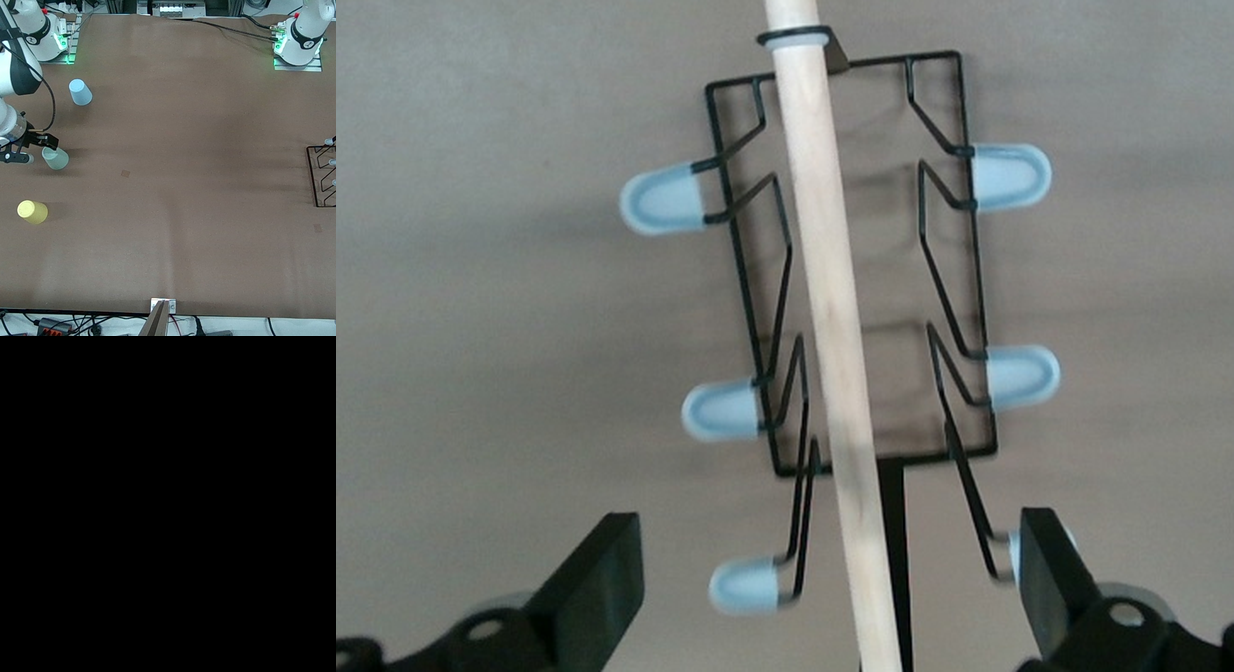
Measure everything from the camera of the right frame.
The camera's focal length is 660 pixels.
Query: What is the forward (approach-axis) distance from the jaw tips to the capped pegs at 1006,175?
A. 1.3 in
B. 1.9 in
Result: B
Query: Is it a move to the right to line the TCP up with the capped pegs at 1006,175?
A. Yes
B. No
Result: A
